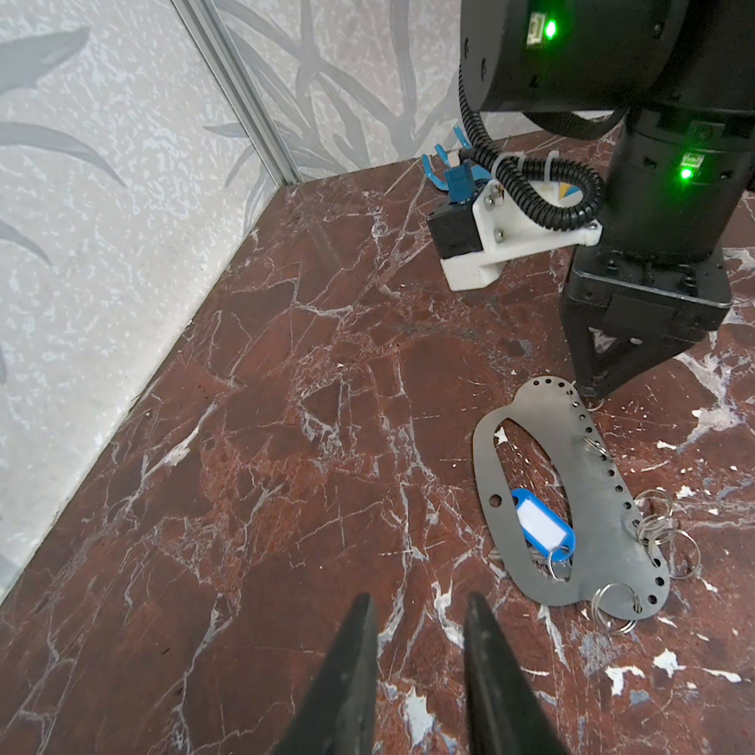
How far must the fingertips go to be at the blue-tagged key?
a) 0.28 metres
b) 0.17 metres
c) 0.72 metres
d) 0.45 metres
b)

